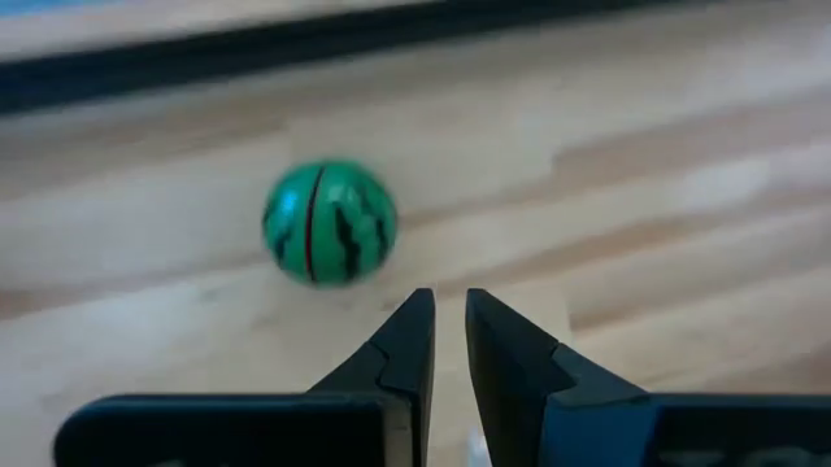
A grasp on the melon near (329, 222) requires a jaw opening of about 6 cm.
